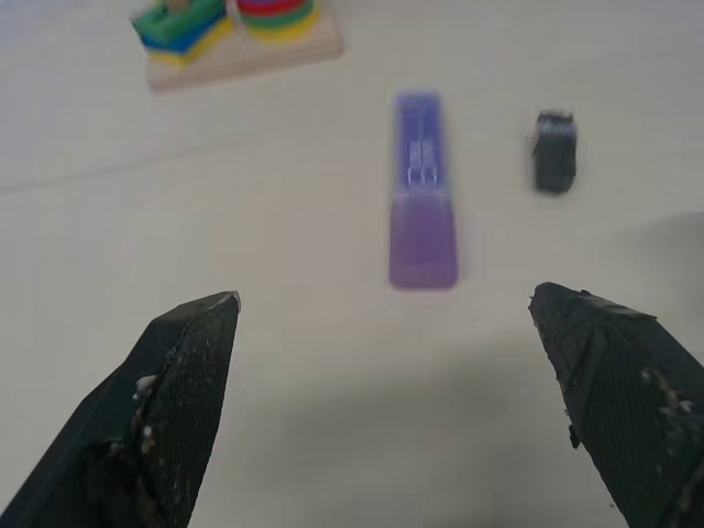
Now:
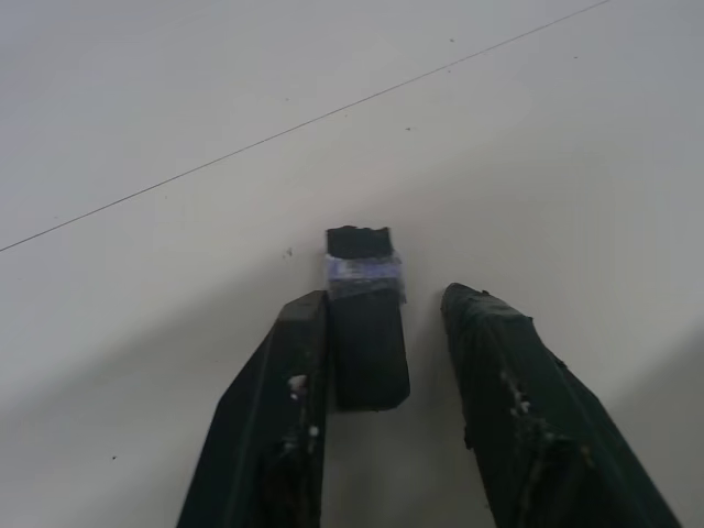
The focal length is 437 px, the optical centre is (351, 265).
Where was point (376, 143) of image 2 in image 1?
[570, 94]
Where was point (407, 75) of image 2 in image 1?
[598, 64]
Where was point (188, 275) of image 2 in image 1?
[456, 133]
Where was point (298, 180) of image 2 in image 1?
[520, 104]
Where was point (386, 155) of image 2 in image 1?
[575, 100]
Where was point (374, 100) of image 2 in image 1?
[573, 74]
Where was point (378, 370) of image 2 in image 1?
[557, 163]
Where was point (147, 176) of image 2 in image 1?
[436, 92]
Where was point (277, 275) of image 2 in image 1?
[503, 140]
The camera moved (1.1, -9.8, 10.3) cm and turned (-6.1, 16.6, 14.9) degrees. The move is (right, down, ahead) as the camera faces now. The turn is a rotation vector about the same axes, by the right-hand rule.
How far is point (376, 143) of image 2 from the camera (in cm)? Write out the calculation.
Match in image 1: (570, 94)
Lens distortion: small
Corrected for the turn = (570, 94) rotated by (6.1, -16.6, -14.9) degrees = (383, 21)
Parallax in y = 21 - 143 = -122 px
Pixels from centre = 21 - 265 = -244 px
Depth = (focal length * move down - pixels from centre * move ahead) / parallax = (437 * (-9.8) - (-244) * 10.3) / (-122) = (-4282.6 - (-2513.2)) / (-122) = -1769.4 / (-122) = 14.5 cm
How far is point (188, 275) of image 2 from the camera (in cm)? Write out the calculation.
Match in image 1: (456, 133)
Lens distortion: small
Corrected for the turn = (456, 133) rotated by (6.1, -16.6, -14.9) degrees = (286, 76)
Parallax in y = 76 - 275 = -199 px
Pixels from centre = 76 - 265 = -189 px
Depth = (focal length * move down - pixels from centre * move ahead) / parallax = (437 * (-9.8) - (-189) * 10.3) / (-199) = (-4282.6 - (-1946.7)) / (-199) = -2335.9 / (-199) = 11.7 cm
